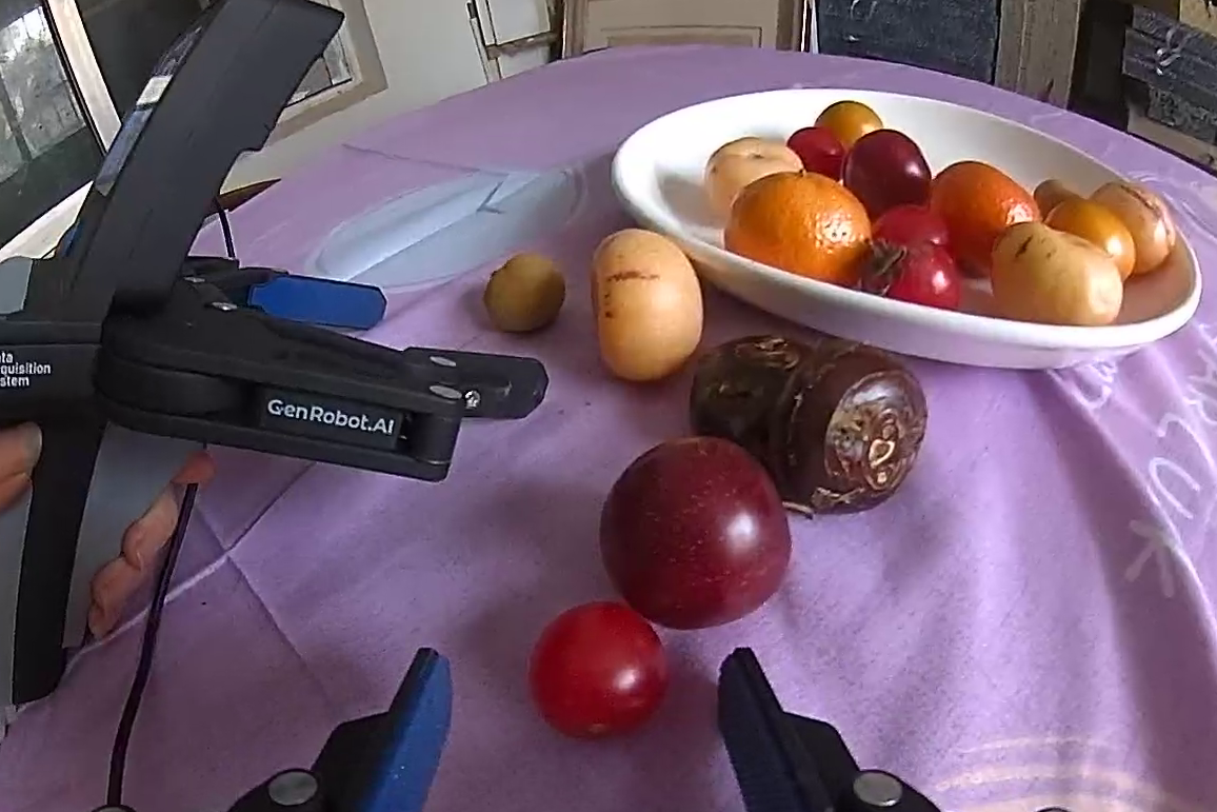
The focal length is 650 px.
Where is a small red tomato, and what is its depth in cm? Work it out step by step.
Pixel: (596, 669)
Edges: (529, 680), (667, 658)
Span in the image = sqrt((667 - 529)^2 + (680 - 658)^2) = 140 px
Real span: about 2.8 cm
Depth = focal length * real span / span in the image = 650 * 2.8 / 140 = 13.0 cm
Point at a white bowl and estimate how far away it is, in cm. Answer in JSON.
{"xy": [654, 172], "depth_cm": 26.6}
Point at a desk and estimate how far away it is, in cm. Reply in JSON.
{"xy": [960, 611], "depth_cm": 13.2}
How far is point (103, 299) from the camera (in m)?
0.107
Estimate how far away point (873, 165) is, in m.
0.222
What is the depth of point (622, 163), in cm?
24.6
